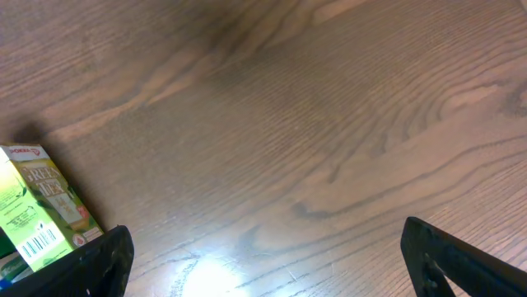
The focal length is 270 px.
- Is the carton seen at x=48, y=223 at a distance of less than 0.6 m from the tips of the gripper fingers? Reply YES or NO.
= YES
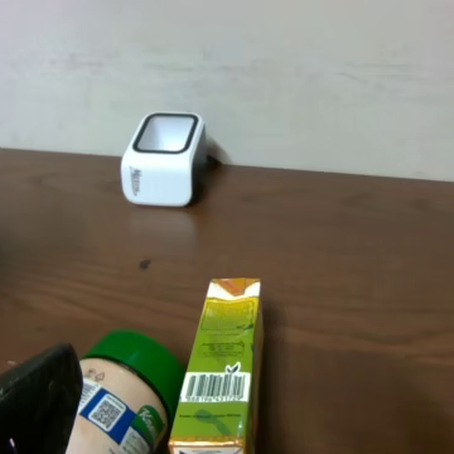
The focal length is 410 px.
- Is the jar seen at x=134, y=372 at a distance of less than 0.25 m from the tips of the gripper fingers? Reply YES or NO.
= YES
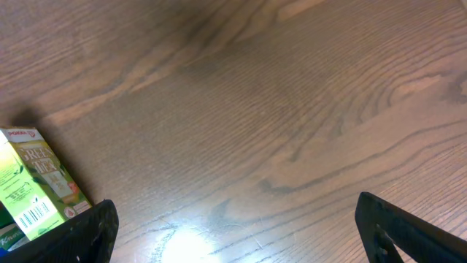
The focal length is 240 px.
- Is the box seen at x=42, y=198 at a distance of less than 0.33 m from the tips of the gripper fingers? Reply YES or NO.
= YES
